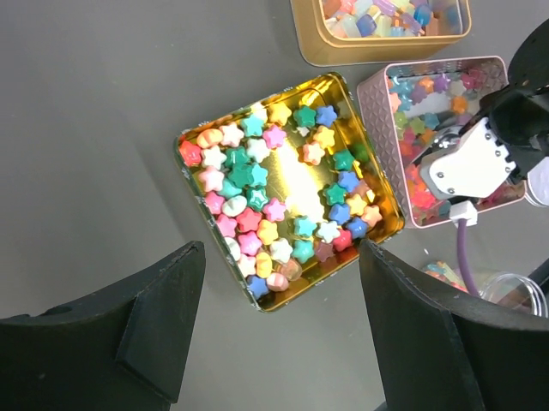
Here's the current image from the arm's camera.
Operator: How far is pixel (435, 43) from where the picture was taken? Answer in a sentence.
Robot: The depth is 36.0 cm.
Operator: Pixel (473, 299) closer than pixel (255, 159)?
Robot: Yes
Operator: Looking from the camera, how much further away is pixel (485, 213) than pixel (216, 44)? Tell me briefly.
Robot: 10.5 cm, approximately.
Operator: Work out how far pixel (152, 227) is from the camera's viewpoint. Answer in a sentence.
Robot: It's roughly 30.5 cm from the lens.
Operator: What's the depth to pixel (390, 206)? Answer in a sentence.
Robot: The depth is 34.9 cm.
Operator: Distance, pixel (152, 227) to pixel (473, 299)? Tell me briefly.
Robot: Somewhere around 27.6 cm.
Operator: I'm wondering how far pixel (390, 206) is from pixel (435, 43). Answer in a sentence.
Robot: The distance is about 18.6 cm.
